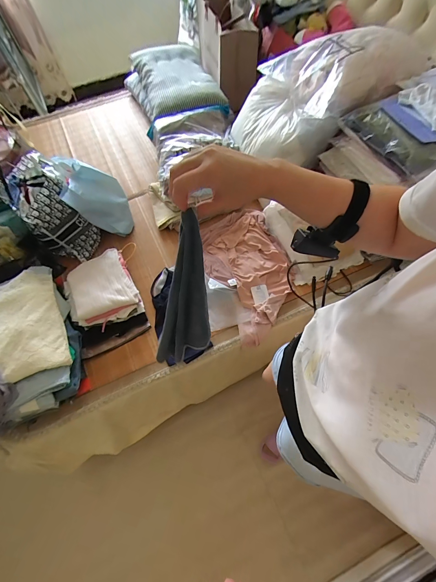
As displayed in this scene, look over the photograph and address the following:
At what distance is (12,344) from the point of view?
2.788ft

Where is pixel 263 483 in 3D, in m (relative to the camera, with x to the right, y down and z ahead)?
(0.213, 0.894, 1.181)

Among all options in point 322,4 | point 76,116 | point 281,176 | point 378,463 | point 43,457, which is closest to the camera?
point 378,463

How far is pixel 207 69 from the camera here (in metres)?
1.776

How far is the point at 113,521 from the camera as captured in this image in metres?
1.114

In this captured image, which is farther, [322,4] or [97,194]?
[322,4]

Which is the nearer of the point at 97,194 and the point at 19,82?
the point at 97,194

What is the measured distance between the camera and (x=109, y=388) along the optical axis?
93.4 cm

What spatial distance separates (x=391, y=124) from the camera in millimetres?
927

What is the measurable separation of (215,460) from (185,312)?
1065mm

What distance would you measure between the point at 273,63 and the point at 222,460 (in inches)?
69.64

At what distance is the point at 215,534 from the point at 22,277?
1.308 meters

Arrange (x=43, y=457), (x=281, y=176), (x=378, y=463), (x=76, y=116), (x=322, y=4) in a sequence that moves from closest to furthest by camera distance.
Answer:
(x=378, y=463) < (x=281, y=176) < (x=43, y=457) < (x=322, y=4) < (x=76, y=116)

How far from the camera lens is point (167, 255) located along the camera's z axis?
122.1 cm

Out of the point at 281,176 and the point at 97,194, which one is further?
the point at 97,194

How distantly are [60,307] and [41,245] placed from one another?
340 mm

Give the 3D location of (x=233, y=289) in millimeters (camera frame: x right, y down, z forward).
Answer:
(63, 3, 1074)

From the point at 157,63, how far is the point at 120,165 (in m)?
0.649

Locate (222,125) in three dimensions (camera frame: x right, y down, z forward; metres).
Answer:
(0.026, -0.857, 1.501)

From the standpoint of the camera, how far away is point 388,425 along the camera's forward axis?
0.267m

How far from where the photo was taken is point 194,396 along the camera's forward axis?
1159 millimetres

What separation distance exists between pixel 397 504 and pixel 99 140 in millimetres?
1980

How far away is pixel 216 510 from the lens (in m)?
1.139
